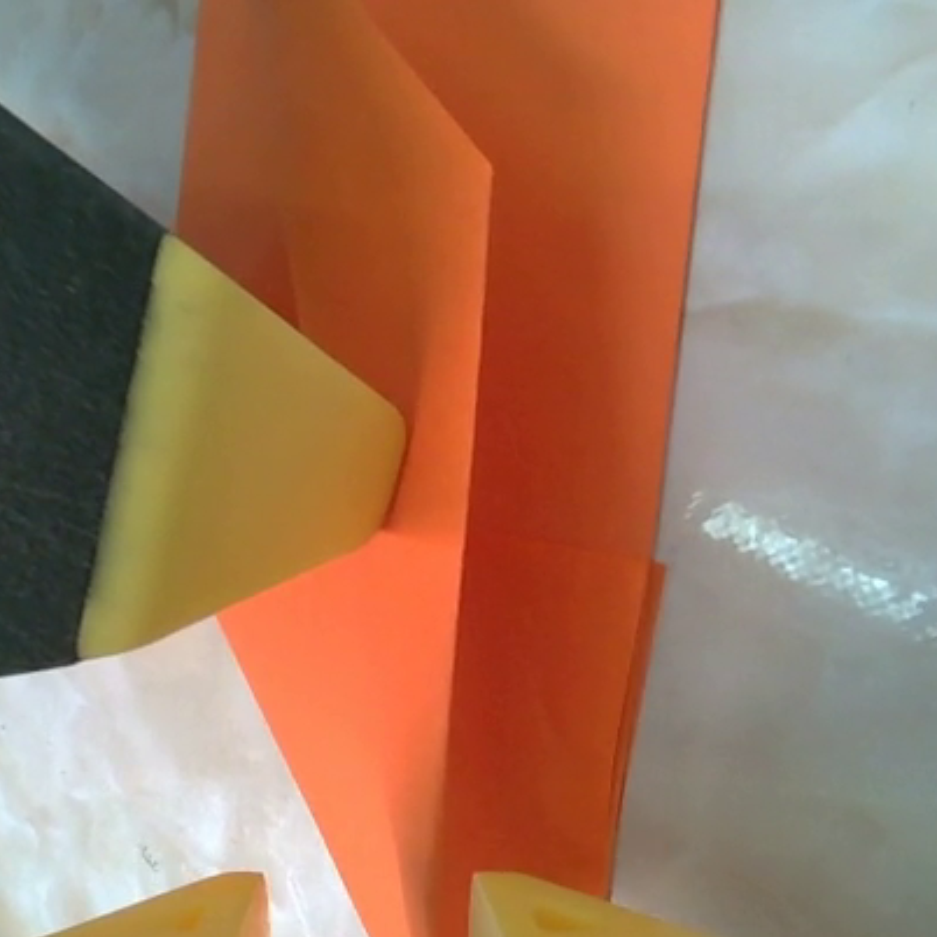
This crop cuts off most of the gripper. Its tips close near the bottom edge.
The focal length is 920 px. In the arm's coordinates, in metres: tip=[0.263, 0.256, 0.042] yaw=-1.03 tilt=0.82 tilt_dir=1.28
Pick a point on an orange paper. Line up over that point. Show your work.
Orange paper: pixel (451, 185)
Spot straight below the gripper: (516, 862)
Gap right in the picture ≈ -0.005 m
Gap up in the picture ≈ 0.093 m
Picture right, in the arm's axes = (cos(yaw), sin(yaw)) = (cos(-1.03), sin(-1.03)) = (0.515, -0.857)
Picture up, in the arm's axes = (-sin(yaw), cos(yaw)) = (0.857, 0.515)
Move = gap right · picture right + gap up · picture up = -0.005 · (0.515, -0.857) + 0.093 · (0.857, 0.515) = (0.077, 0.052) m
Goal = tip + move = (0.263, 0.256) + (0.077, 0.052) = (0.340, 0.308) m
Length of the move = √(0.077² + 0.052²) = 0.093 m
Lined up before moving (within 0.02 m)? 0.093 ≥ 0.02, so no
